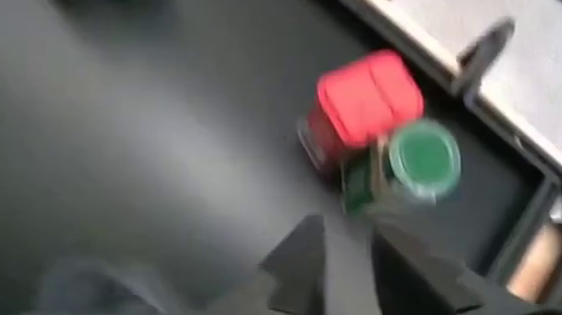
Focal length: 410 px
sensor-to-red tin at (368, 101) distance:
26.5 cm
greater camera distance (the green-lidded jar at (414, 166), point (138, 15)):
point (138, 15)
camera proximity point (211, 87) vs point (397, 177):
point (397, 177)
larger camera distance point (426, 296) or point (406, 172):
point (406, 172)
